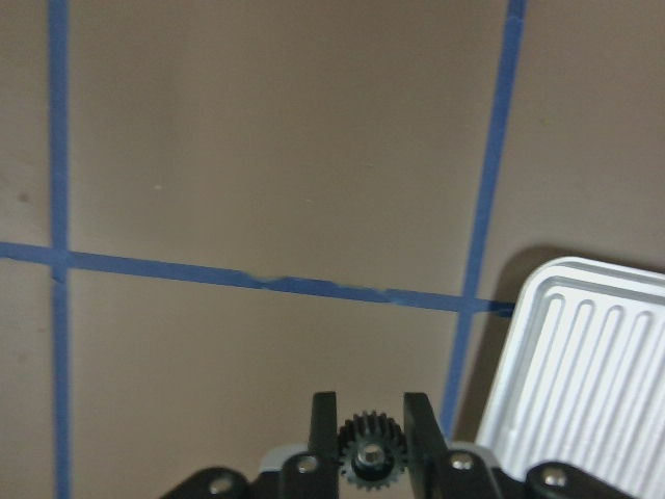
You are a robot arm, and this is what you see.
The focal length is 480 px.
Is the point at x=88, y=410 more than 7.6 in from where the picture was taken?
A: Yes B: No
A
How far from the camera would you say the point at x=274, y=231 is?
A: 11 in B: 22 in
A
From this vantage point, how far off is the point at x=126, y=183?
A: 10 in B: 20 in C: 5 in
A
